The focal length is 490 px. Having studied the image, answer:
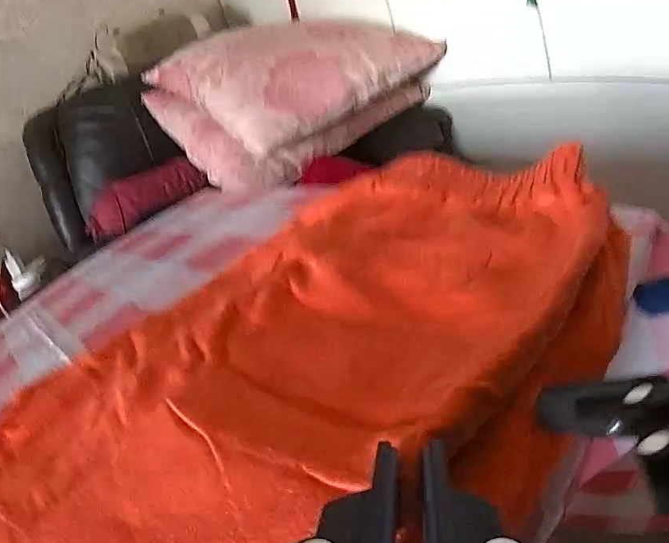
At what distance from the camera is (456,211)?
285mm

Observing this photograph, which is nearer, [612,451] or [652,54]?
[612,451]

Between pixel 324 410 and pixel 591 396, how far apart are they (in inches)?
3.74

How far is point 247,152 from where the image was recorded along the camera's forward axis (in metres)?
0.96

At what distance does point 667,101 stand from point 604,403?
0.85 meters

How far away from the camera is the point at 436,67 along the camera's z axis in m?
1.08

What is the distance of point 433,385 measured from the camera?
169mm

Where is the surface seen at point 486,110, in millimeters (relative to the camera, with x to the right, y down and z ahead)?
(329, -374, 1033)

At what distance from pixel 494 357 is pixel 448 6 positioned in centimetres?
104.1

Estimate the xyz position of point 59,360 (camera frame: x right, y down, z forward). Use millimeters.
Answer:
(-216, 60, 333)

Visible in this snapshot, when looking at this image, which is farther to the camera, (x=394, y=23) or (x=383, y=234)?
(x=394, y=23)

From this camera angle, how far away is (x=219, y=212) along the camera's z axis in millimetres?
522

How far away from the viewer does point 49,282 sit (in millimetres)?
1085

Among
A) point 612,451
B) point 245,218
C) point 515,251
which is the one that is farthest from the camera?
point 245,218

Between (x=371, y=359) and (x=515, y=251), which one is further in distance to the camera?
(x=515, y=251)

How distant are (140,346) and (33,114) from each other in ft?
4.79

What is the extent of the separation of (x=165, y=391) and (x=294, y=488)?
9.3cm

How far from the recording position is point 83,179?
1.17m

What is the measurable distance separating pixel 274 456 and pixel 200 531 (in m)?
0.04

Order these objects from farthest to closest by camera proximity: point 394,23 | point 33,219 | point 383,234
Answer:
1. point 33,219
2. point 394,23
3. point 383,234

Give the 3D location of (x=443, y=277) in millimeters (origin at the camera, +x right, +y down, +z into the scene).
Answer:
(52, 3, 229)

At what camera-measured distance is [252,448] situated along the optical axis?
0.538ft

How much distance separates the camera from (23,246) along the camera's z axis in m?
1.34
